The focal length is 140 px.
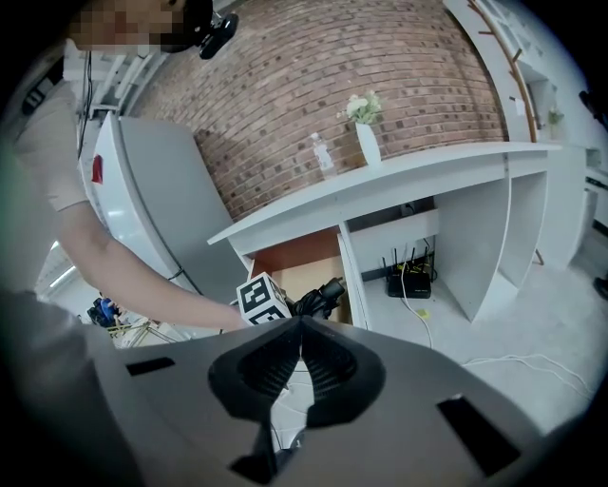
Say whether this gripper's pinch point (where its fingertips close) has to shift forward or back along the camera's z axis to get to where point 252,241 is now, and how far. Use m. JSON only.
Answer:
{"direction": "forward", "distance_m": 0.262}

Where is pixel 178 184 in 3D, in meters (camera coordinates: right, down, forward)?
(-0.627, -0.303, 0.552)

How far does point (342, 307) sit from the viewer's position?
33.3 cm

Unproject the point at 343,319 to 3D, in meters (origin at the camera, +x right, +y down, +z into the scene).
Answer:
(0.095, 0.178, 0.316)

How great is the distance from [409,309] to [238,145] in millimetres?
1364

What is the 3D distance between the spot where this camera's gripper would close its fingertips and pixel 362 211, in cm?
25.6

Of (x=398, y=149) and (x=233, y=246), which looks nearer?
(x=233, y=246)

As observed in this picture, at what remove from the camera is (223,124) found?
67.3 cm

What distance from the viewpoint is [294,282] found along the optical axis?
17.97 inches

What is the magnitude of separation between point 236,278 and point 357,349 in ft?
2.82

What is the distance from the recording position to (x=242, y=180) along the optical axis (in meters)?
0.83

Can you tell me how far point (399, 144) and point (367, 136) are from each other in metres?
0.27

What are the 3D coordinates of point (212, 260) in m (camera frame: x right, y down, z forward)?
(-0.470, 0.080, 0.669)

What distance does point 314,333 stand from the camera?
0.287 ft

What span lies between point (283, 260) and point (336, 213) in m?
0.25

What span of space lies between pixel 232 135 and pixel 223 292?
0.92 meters

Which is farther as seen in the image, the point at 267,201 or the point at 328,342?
the point at 267,201

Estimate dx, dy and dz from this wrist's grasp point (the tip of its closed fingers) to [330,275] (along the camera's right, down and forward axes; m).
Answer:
(0.084, 0.036, 0.304)

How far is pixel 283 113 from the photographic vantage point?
24.56 inches

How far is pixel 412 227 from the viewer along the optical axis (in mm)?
671

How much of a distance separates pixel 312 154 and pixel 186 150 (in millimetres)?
742

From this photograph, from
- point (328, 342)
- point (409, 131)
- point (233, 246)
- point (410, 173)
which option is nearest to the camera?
point (328, 342)

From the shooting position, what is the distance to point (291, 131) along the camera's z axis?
2.193ft

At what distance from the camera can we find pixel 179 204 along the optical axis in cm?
54.7

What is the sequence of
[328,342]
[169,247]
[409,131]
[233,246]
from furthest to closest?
[409,131] → [169,247] → [233,246] → [328,342]

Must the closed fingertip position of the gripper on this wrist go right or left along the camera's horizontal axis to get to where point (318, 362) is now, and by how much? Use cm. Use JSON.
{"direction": "right", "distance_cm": 1.7}

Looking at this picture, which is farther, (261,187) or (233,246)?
(261,187)
